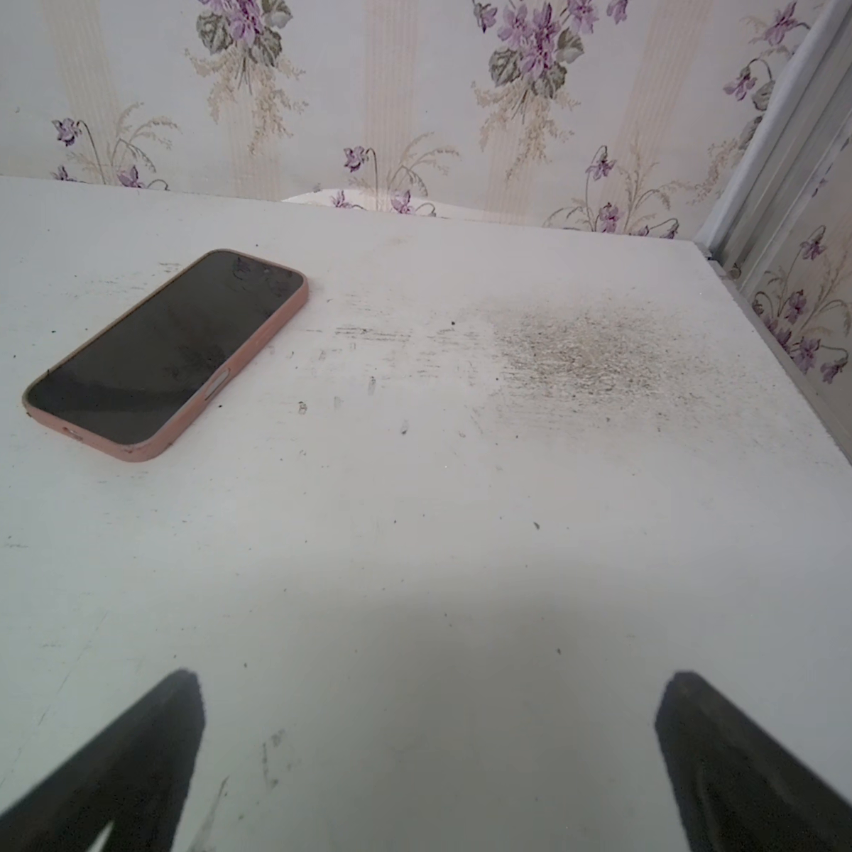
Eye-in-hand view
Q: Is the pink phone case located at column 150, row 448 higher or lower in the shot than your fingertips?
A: The pink phone case located at column 150, row 448 is higher in the shot.
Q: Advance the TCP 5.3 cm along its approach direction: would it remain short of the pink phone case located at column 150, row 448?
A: Yes
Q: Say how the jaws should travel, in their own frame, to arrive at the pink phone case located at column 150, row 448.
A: You'd move 12.4 cm left, 2.1 cm down and 12.9 cm forward.
